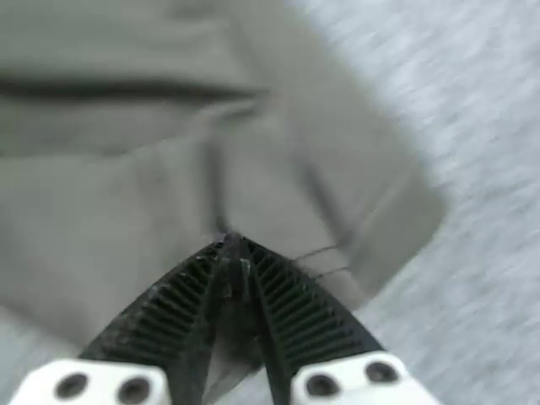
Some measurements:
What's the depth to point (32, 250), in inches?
5.9 inches
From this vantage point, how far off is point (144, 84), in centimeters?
13.1 centimeters
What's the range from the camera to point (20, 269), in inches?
5.9 inches
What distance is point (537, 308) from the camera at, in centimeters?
17.6 centimeters
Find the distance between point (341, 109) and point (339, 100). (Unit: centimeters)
0.3 centimeters
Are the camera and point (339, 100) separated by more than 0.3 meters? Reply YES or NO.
NO
